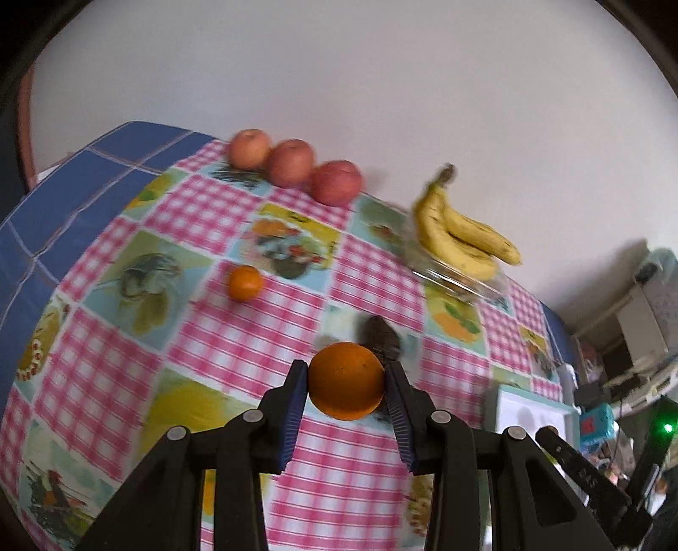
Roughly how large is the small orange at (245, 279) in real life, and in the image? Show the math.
True size ≈ 3.3 cm
Opposite edges: (245, 265), (245, 301)
Size in the image = 301 - 265 = 36 px
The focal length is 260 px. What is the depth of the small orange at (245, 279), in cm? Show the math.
Distance from the camera = focal length · true size / size in the image = 260 · 3.3 / 36 = 23.8 cm
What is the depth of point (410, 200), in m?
0.442
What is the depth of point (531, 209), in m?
0.382
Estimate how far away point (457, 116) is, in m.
0.308
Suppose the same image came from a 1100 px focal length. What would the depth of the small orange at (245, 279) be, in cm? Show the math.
Distance from the camera = focal length · true size / size in the image = 1100 · 3.3 / 36 = 100.8 cm
